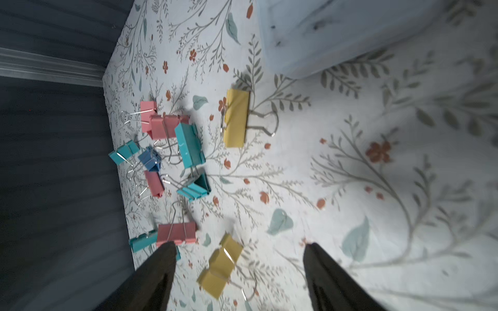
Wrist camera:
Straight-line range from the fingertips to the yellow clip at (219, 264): 10 cm.
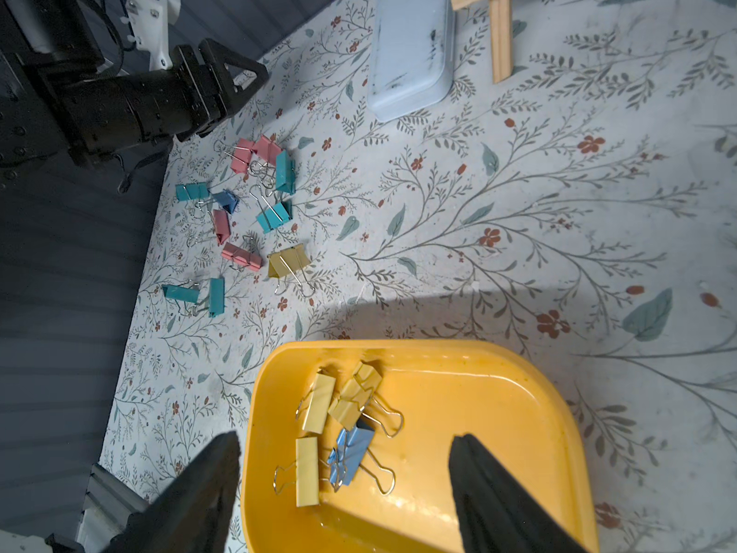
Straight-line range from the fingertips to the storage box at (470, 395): 17 cm.
